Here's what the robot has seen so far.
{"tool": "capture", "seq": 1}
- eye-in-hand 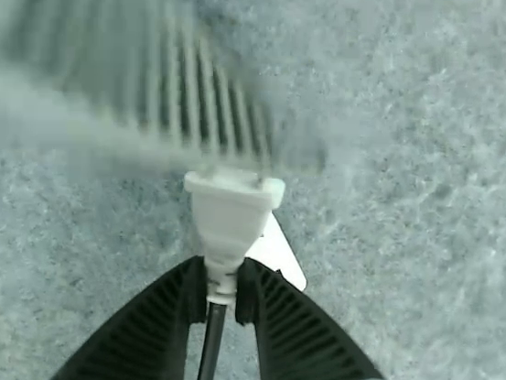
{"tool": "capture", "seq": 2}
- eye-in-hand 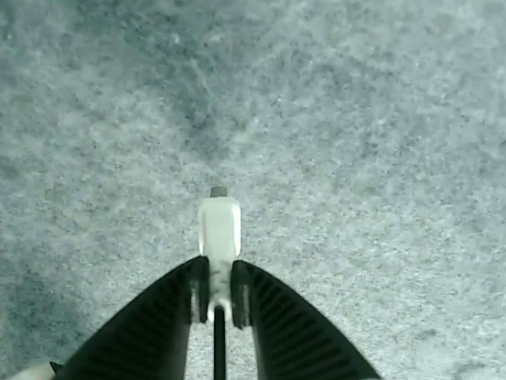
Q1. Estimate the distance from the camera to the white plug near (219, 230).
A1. about 133 mm

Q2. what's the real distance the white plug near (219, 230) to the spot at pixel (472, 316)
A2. about 159 mm

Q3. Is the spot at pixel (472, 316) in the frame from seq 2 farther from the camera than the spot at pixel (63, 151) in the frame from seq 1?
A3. yep

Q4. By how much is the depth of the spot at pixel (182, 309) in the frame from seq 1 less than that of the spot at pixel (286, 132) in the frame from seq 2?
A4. 67 mm

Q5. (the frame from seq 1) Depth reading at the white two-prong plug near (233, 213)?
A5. about 112 mm

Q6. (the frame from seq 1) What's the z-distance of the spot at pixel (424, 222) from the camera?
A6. about 190 mm

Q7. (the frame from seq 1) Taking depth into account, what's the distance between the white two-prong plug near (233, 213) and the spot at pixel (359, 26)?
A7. about 138 mm

